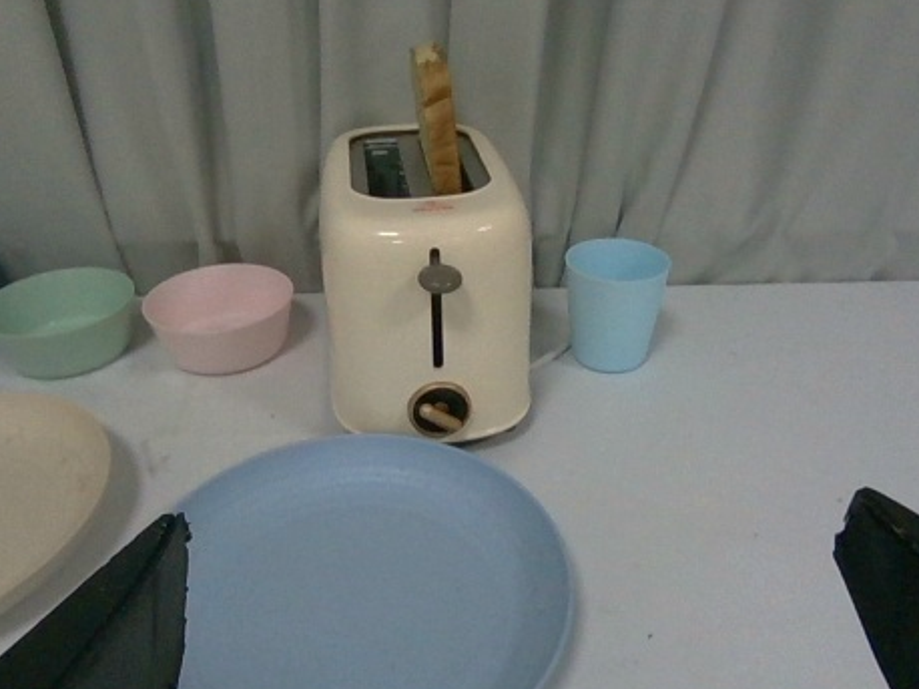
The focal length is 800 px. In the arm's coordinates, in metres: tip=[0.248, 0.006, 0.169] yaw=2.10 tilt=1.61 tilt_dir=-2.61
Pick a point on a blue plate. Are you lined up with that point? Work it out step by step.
Blue plate: at (358, 601)
Going straight down, the gripper lands: below the picture
Offset right in the picture ≈ -0.047 m
Offset up in the picture ≈ 0.226 m
Picture right, in the arm's axes = (cos(yaw), sin(yaw)) = (cos(2.10), sin(2.10)) = (-0.505, 0.863)
Picture up, in the arm's axes = (-sin(yaw), cos(yaw)) = (-0.863, -0.505)
Move = offset right * picture right + offset up * picture up = -0.047 * (-0.505, 0.863) + 0.226 * (-0.863, -0.505) = (-0.171, -0.155) m
New position = tip + move = (0.248, 0.006) + (-0.171, -0.155) = (0.077, -0.149) m
Distance to move = sqrt((-0.171)^2 + (-0.155)^2) = 0.231 m
Lined up (within 0.02 m)? 0.231 >= 0.02, so no
